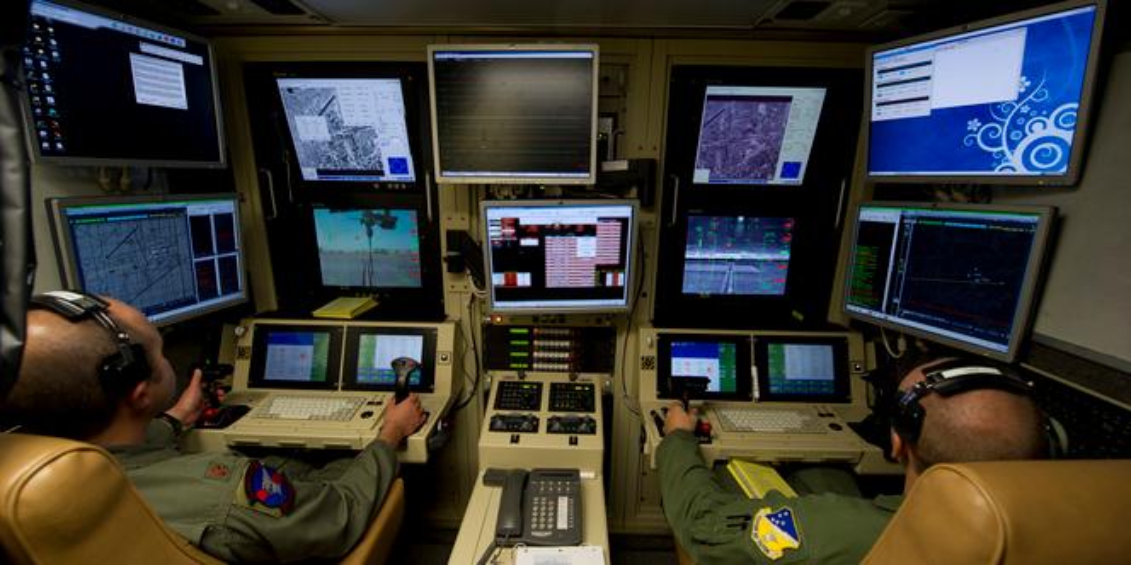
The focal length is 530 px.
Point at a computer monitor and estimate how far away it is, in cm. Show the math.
Pixel: (949, 271)
Endpoints: (849, 264), (1039, 278)
Size in the image = sqrt((1039 - 849)^2 + (278 - 264)^2) = 191 px
True size: about 37.6 cm
Depth = focal length * true size / size in the image = 530 * 37.6 / 191 = 104.3 cm
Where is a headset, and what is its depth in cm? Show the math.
Pixel: (961, 383)
Endpoints: (900, 392), (1060, 424)
Size in the image = sqrt((1060 - 900)^2 + (424 - 392)^2) = 163 px
True size: about 22.0 cm
Depth = focal length * true size / size in the image = 530 * 22.0 / 163 = 71.5 cm
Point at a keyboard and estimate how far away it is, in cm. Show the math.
Pixel: (309, 409)
Endpoints: (256, 410), (360, 407)
Size in the image = sqrt((360 - 256)^2 + (410 - 407)^2) = 104 px
True size: about 23.9 cm
Depth = focal length * true size / size in the image = 530 * 23.9 / 104 = 121.8 cm
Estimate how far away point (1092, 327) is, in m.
0.897
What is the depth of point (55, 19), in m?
0.929
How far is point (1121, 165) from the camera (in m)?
0.863
